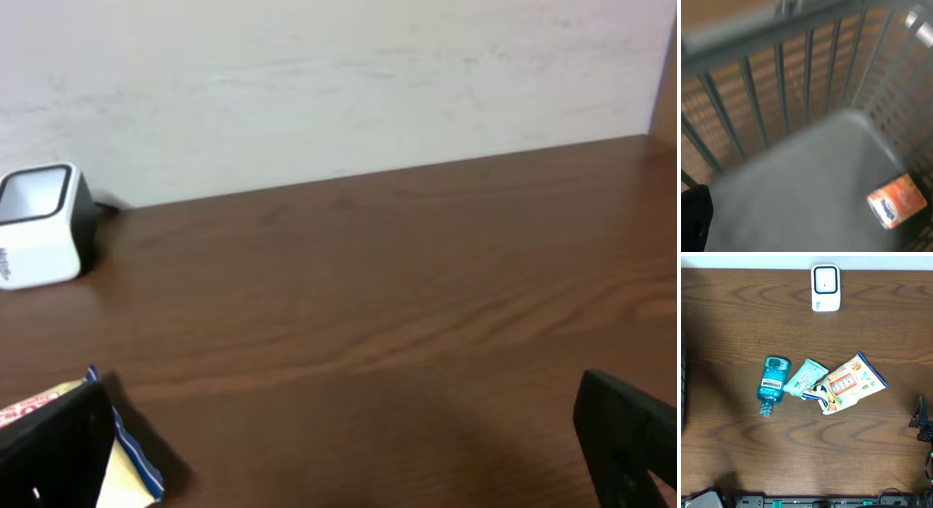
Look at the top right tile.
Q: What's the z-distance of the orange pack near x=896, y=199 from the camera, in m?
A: 0.397m.
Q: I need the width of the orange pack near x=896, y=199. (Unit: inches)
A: 3.2in.
